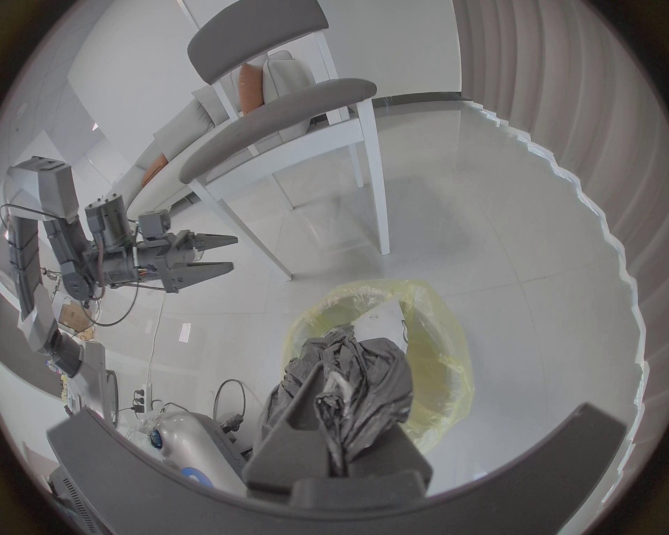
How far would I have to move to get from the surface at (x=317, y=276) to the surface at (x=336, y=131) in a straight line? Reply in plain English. I'd say 39.2 cm.
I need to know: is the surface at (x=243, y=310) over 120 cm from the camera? no
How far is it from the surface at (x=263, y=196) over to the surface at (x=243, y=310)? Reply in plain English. My estimate is 61.9 cm.
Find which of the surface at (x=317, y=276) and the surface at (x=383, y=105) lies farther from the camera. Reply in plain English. The surface at (x=383, y=105), I'd say.
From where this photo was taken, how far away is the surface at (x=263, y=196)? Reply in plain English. Around 89.3 cm.
